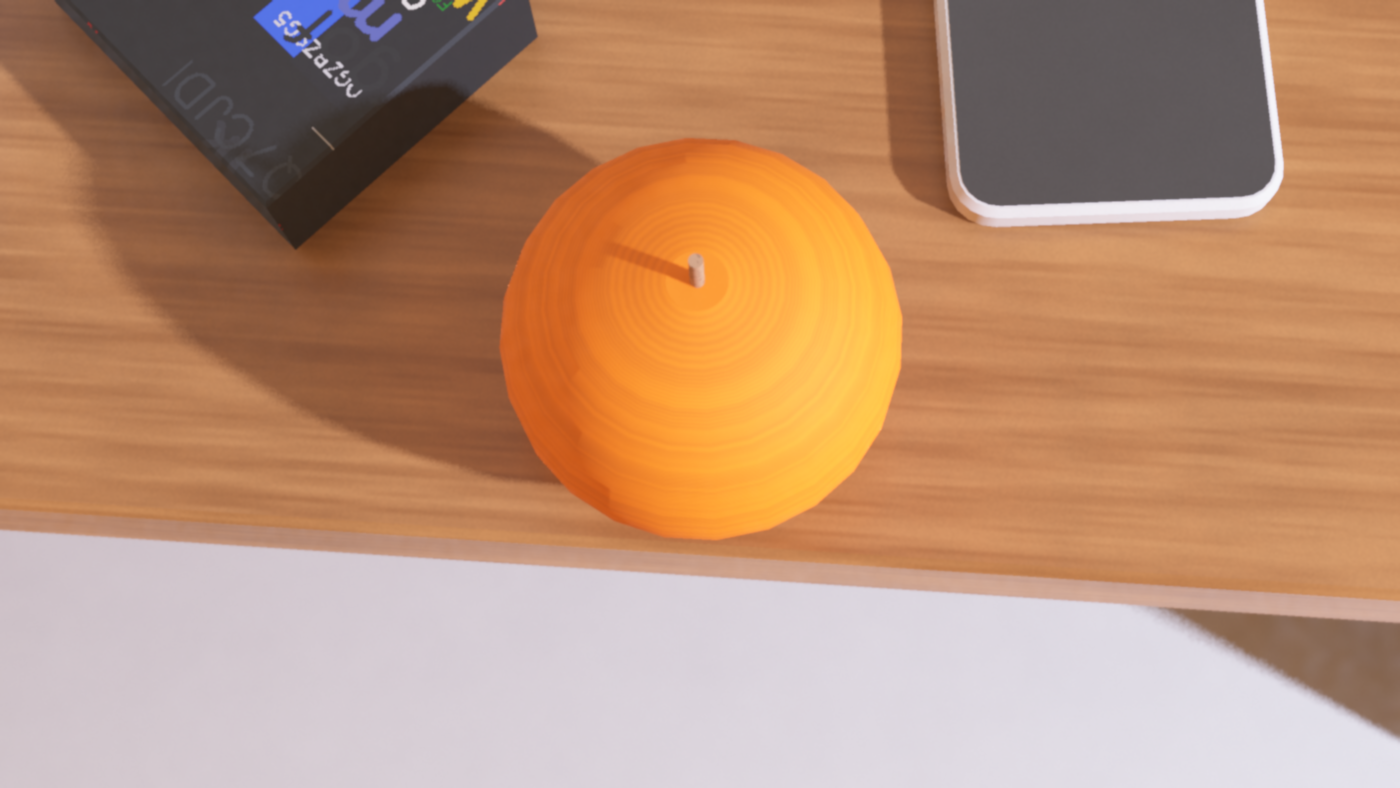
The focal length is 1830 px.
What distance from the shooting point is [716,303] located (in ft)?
0.999

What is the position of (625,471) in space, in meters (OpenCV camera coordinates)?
(-0.013, 0.013, 0.314)

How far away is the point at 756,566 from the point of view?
1.223 ft

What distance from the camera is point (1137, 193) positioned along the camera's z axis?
1.219ft

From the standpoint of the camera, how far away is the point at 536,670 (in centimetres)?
105.8

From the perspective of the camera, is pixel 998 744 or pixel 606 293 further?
pixel 998 744

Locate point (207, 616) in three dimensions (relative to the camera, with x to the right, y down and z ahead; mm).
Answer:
(-288, 130, 1070)

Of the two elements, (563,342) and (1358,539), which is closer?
(563,342)

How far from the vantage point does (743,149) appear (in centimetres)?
32.5

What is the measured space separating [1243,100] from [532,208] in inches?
5.85

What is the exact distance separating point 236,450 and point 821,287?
132 mm

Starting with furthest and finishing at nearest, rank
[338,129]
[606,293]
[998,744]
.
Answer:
[998,744] → [338,129] → [606,293]

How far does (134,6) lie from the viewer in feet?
1.206

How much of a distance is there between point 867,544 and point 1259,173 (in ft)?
0.362

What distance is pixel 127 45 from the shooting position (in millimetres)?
365

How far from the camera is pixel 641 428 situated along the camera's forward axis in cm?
30.8

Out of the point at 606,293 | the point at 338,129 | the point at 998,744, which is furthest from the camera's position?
the point at 998,744

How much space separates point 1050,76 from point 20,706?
0.860 meters

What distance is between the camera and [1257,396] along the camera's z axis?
0.369m

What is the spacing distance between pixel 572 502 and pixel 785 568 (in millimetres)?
46

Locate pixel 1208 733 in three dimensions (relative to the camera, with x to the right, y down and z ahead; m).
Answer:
(0.289, 0.193, 1.040)

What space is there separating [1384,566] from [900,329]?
0.111 metres
